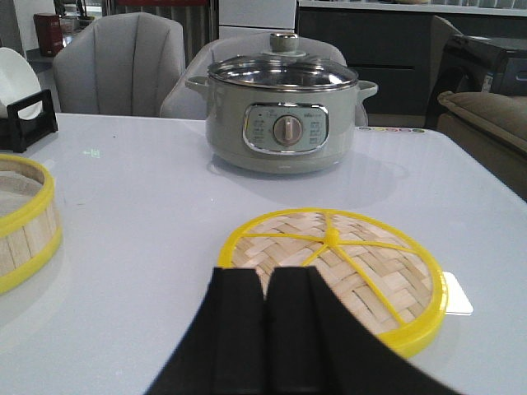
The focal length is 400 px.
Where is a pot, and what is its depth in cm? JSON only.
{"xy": [282, 115], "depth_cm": 55.0}
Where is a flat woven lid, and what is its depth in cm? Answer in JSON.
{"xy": [346, 263], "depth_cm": 36.7}
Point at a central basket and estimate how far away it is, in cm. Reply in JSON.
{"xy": [25, 217], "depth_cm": 37.5}
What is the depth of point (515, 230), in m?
0.510
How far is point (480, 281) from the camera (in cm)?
41.3
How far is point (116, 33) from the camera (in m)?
1.483
